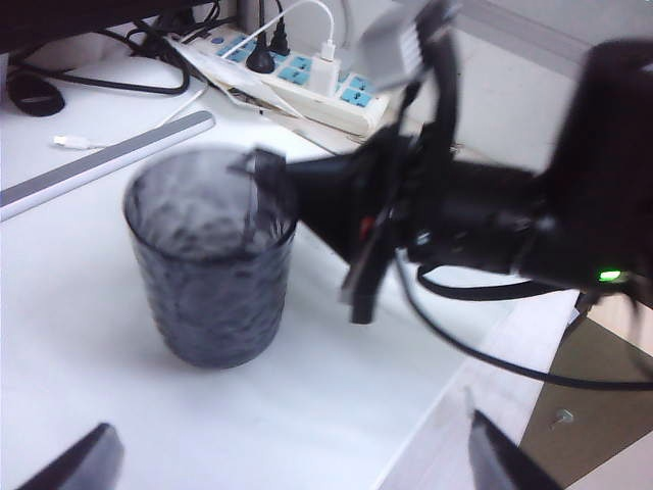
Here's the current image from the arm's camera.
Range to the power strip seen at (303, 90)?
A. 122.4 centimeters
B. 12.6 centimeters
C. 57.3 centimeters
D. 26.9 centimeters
C
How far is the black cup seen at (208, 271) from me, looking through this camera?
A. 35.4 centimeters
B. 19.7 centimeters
B
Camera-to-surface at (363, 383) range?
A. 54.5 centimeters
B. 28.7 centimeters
B
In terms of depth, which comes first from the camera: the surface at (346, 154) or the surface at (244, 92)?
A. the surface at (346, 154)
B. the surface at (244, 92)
A
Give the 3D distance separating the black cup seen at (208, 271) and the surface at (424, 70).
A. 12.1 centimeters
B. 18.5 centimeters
A
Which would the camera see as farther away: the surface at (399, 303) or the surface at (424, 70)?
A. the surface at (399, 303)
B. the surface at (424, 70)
A
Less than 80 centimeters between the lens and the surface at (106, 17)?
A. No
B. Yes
B
